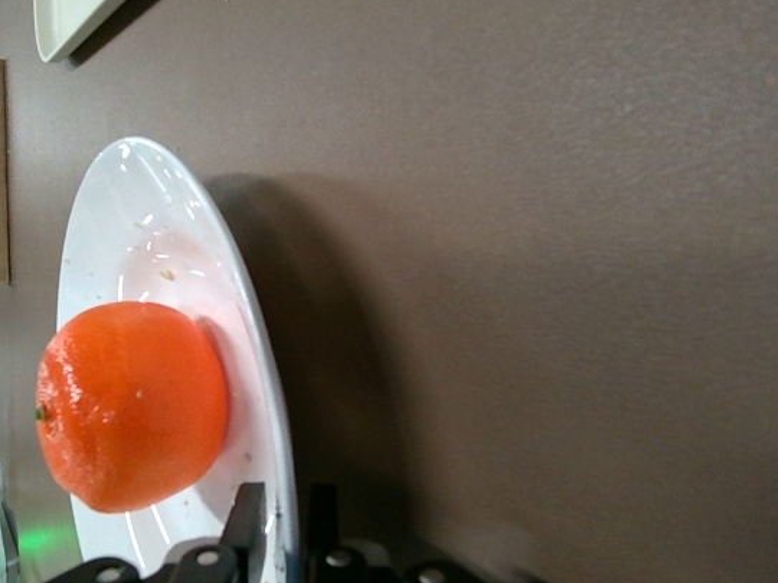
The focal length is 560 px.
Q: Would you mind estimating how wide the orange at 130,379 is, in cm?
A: 6.1 cm
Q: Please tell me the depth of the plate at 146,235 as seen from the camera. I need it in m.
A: 0.225 m
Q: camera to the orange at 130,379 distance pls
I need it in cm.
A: 17.2 cm
